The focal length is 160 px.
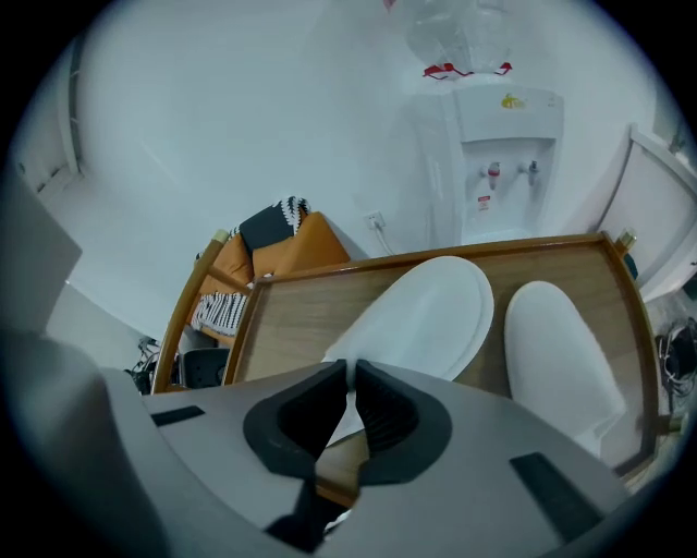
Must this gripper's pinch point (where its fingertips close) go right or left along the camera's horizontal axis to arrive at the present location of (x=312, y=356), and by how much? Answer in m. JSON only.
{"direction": "left", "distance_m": 0.047}

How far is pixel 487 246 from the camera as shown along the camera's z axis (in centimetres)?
16.2

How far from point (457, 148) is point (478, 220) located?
0.223 metres

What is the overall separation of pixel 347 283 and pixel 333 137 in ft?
1.905

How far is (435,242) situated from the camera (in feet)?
2.636

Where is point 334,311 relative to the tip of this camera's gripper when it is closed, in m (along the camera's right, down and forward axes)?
(-0.016, -0.009, 0.125)

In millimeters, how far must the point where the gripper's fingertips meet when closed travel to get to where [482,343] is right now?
142

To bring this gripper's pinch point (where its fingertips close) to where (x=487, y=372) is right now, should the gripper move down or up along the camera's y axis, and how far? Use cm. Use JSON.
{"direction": "down", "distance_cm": 3.5}

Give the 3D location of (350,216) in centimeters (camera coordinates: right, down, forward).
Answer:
(-0.6, -31.8, 78.6)

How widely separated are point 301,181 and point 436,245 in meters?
0.745

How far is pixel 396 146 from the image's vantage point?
0.478 meters

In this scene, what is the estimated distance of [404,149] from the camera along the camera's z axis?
48.2 cm

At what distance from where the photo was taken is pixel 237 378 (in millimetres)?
247

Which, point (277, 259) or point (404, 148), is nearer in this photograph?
point (404, 148)

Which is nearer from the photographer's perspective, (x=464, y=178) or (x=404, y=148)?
(x=464, y=178)

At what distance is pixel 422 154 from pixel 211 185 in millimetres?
1081

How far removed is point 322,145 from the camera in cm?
51.7

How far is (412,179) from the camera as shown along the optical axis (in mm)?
569

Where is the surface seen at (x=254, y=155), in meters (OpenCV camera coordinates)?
(-0.428, -0.553, 0.563)

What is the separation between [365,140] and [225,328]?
1.222m

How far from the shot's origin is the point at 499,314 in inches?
5.38

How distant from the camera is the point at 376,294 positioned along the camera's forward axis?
216mm

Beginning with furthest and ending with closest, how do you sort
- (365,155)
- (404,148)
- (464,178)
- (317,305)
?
(365,155)
(404,148)
(464,178)
(317,305)

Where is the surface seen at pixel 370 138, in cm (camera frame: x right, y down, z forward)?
(6.9, -49.8, 47.3)

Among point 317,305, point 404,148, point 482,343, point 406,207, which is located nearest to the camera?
point 482,343

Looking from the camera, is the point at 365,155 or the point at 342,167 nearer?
the point at 365,155

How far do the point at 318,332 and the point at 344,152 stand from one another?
63.6 centimetres
